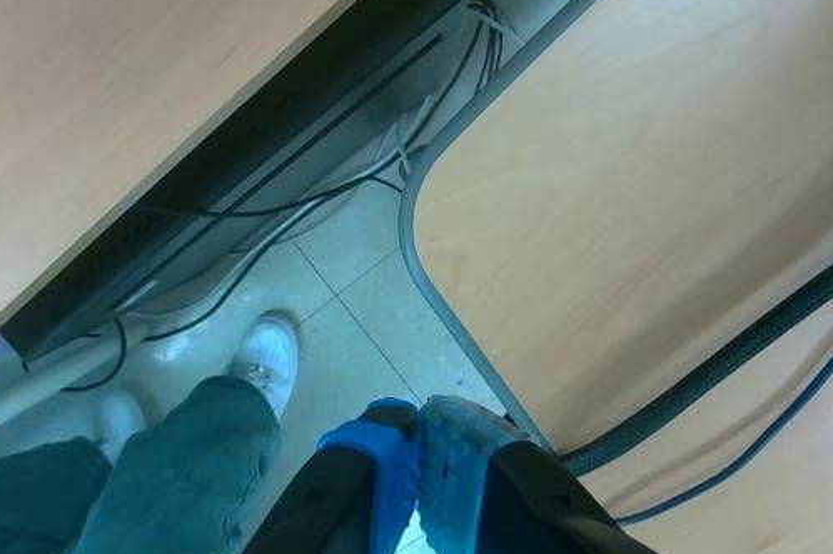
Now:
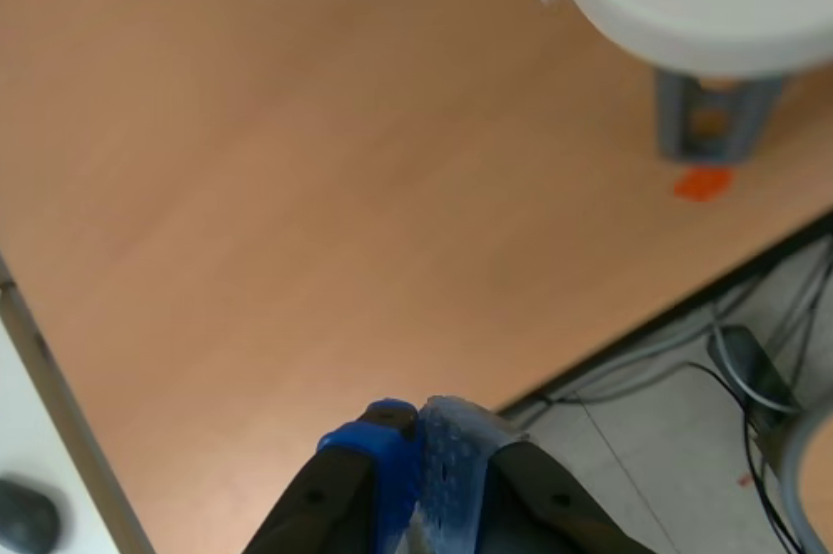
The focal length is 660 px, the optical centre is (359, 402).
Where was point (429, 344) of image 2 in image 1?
[22, 136]
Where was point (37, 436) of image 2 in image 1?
out of view
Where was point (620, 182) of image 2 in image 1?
out of view
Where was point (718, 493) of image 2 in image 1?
[426, 313]
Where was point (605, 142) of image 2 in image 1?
out of view
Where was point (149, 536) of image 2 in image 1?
out of view
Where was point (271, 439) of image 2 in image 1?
out of view
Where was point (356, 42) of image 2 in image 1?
out of view
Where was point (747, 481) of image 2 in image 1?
hidden
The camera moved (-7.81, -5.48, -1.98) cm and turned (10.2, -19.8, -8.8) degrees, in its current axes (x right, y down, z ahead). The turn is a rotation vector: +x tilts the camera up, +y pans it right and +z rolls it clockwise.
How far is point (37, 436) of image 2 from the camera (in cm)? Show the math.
Same point in image 1: out of view, so can't triangulate
Depth by eye ≈ 58.5 cm
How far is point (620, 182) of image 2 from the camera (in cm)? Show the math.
Same point in image 1: out of view, so can't triangulate
Depth by eye ≈ 38.0 cm
